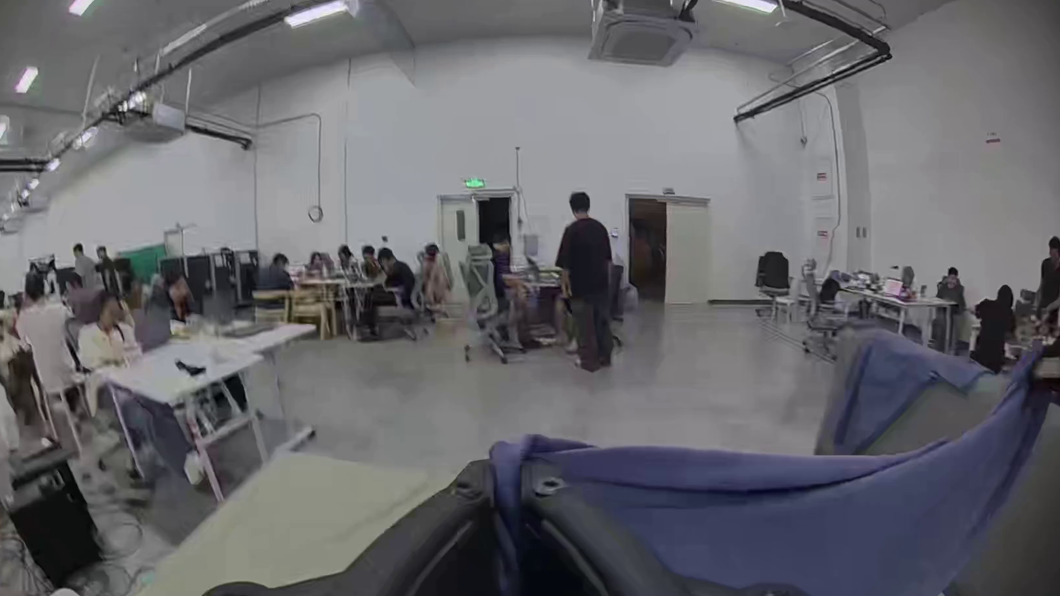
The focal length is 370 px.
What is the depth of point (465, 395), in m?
2.970
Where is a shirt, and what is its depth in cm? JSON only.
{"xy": [584, 254], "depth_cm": 327.9}
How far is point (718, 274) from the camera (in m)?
6.571
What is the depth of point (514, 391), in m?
3.053
